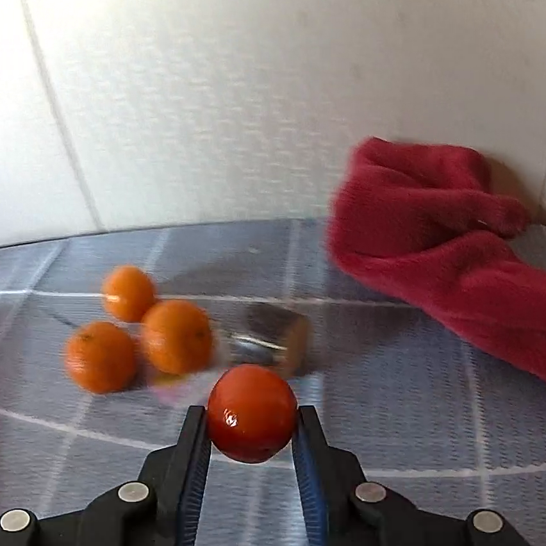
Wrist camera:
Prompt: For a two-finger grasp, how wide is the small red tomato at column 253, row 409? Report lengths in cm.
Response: I'd estimate 2.6 cm.

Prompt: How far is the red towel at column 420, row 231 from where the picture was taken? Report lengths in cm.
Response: The camera is 18.6 cm from the red towel at column 420, row 231.

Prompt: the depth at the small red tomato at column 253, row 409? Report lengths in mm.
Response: Around 106 mm.

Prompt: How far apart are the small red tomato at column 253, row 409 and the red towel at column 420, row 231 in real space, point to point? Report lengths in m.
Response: Just about 0.136 m.

